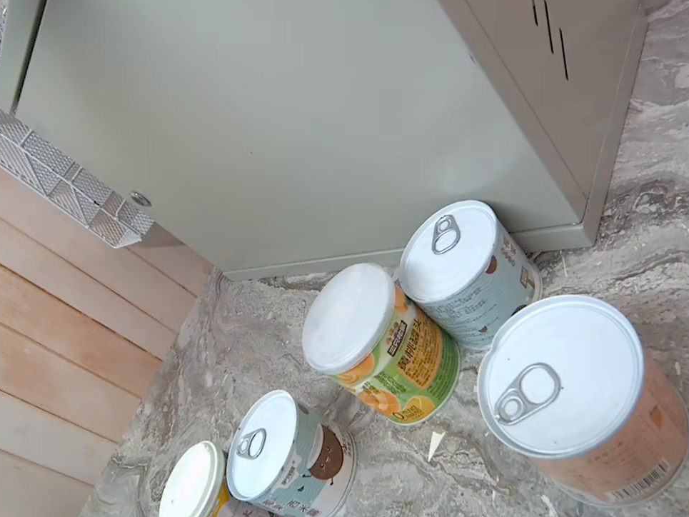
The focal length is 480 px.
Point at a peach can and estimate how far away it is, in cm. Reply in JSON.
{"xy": [581, 403], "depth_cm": 20.1}
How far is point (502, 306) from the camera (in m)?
0.300
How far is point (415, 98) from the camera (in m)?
0.272
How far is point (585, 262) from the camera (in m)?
0.310
